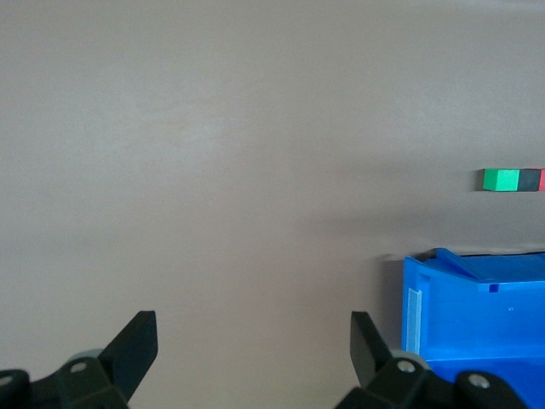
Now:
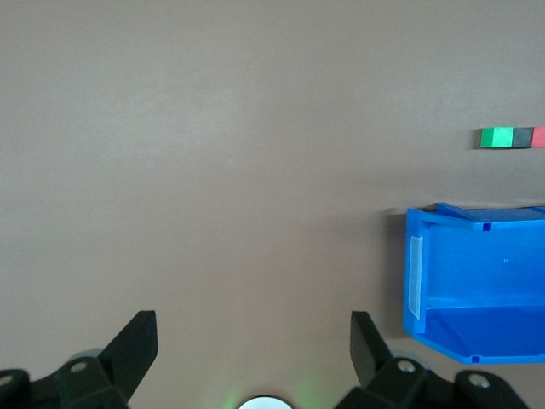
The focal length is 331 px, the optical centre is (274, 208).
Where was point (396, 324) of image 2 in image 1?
hidden
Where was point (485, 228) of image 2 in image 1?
[492, 290]
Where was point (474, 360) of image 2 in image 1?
out of view
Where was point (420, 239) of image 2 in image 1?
[418, 293]
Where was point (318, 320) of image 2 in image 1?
[307, 373]
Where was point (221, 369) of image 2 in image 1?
out of view
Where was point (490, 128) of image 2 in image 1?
[494, 169]
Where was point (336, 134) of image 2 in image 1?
[327, 174]
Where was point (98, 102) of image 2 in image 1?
[64, 138]
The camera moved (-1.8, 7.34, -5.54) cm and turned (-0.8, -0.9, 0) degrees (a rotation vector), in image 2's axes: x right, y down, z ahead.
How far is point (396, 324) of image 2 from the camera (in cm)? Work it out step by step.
Match in image 1: hidden, so can't triangulate
Estimated depth ≈ 68.2 cm
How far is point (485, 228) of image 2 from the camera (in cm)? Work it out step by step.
Match in image 1: (492, 290)
Lens distortion: small
With the camera's turn undone = (492, 290) rotated by (0.8, 0.9, 0) degrees = (499, 286)
Shift in y = 286 − 228 = 58 px
Pixels from centre = 286 − 208 = 78 px
Depth = (focal length × move down − pixels from centre × move ahead) ÷ shift = (331 × 7.34 − 78 × (-5.54)) ÷ 58 = (2429.54 − (-432.12)) ÷ 58 = 2861.66 ÷ 58 = 49.3 cm
